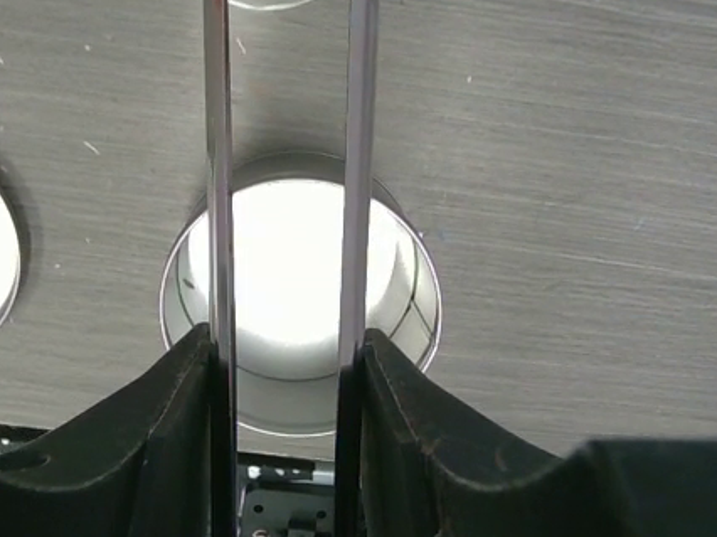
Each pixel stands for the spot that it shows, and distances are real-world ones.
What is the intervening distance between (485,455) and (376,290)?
1.012 feet

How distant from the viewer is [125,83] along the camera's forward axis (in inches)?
12.95

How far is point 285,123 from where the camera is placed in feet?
1.14

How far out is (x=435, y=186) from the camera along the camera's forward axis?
14.48 inches

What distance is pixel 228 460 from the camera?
0.13 m

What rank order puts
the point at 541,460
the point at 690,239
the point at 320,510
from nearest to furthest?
1. the point at 541,460
2. the point at 690,239
3. the point at 320,510

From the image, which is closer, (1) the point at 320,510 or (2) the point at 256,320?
(2) the point at 256,320

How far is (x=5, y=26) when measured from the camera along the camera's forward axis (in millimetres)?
312

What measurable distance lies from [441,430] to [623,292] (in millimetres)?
348

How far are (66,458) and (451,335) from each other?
341mm

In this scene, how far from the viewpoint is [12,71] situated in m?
0.32

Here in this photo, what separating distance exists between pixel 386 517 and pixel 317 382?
313mm

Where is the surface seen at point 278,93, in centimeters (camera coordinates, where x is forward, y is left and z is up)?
(34.1, 4.2, 9.1)

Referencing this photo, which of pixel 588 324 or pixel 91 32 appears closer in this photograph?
pixel 91 32

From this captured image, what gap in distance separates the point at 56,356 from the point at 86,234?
78 millimetres

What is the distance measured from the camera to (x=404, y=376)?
10.9 cm

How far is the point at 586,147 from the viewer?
0.37 meters

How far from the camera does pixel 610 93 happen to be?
36.3 cm

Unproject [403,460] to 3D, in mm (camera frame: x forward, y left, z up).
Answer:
(77, -5, -22)

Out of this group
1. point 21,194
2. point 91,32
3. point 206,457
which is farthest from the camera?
point 21,194

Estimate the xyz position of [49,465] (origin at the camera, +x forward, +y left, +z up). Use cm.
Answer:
(6.8, 3.3, -2.1)

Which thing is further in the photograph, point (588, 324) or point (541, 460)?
point (588, 324)
